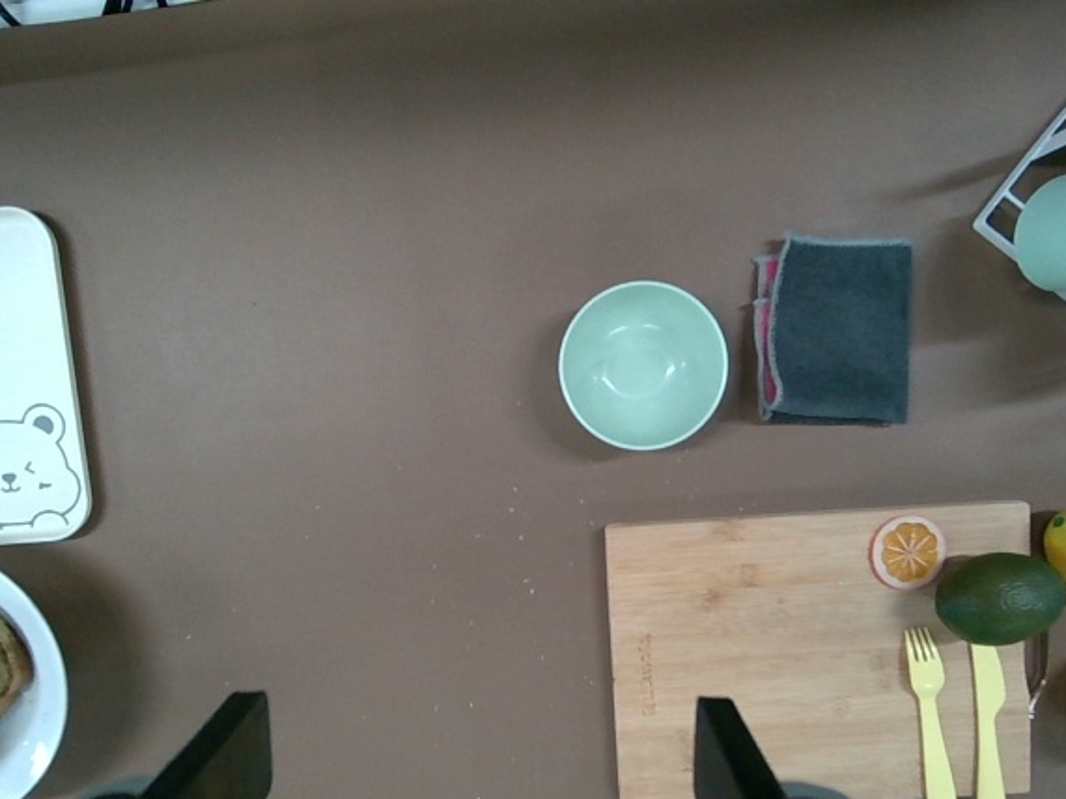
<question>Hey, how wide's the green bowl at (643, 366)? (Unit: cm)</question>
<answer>About 12.3 centimeters.</answer>
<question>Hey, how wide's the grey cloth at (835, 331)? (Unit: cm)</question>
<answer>About 11.9 centimeters.</answer>
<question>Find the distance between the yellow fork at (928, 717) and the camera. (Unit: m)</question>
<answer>About 0.568 meters.</answer>
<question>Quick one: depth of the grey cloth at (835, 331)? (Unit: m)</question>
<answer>About 0.543 meters.</answer>
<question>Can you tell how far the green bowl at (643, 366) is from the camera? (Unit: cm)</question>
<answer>About 55.6 centimeters.</answer>
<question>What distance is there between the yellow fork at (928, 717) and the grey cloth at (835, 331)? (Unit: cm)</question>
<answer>About 31.5 centimeters.</answer>
